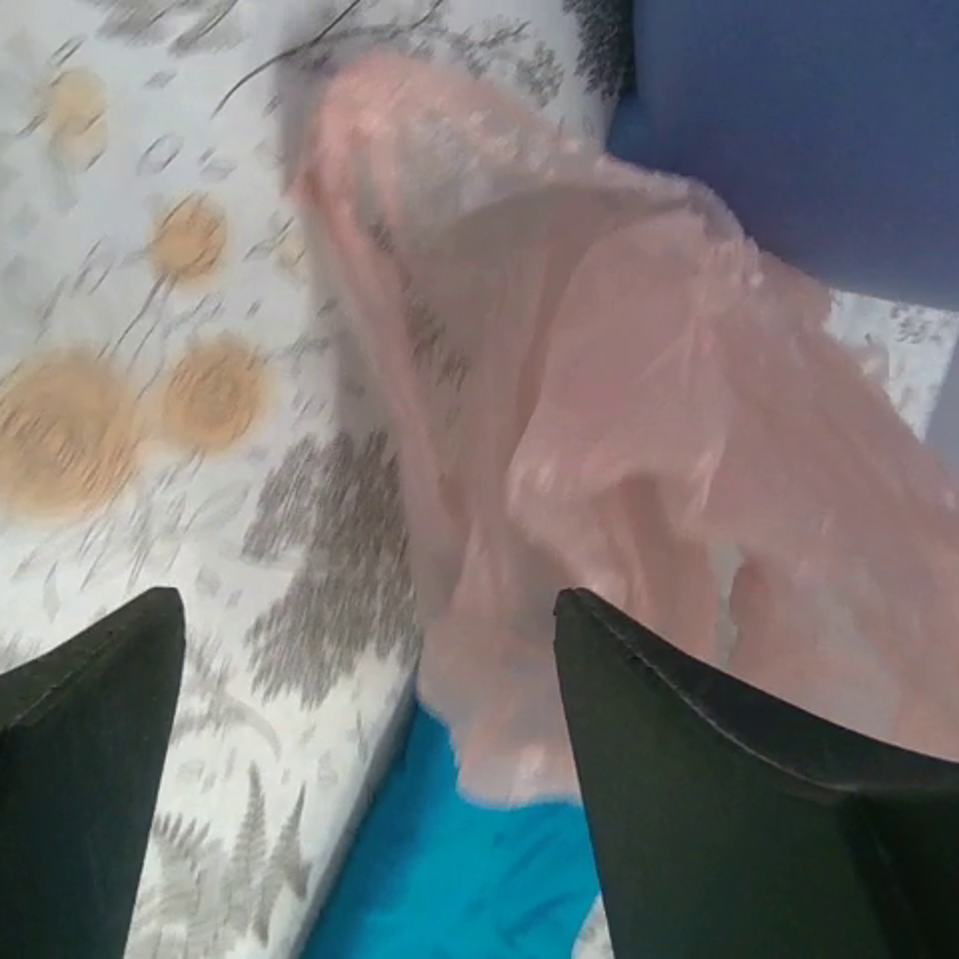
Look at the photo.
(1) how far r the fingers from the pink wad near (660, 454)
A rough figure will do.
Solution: Close to 4 in.
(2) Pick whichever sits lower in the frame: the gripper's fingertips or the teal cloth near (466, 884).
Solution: In the frame, the teal cloth near (466, 884) appears lower than the gripper's fingertips.
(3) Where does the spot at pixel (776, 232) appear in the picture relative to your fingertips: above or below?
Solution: In the picture, the spot at pixel (776, 232) is above the fingertips.
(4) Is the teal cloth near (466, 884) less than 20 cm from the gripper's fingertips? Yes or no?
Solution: No.
